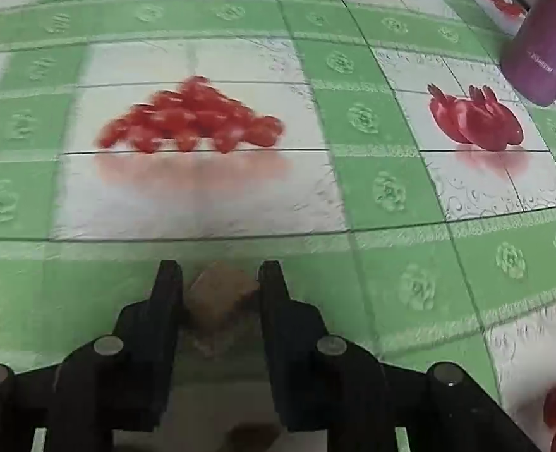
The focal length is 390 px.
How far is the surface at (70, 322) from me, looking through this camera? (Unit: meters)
Roughly 0.136m

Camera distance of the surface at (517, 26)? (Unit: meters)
Roughly 0.342m

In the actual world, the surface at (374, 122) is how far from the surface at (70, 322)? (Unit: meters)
Roughly 0.188m

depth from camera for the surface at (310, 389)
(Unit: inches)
Roughly 3.1in

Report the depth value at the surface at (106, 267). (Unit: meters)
Roughly 0.150m

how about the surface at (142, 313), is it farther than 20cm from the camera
No

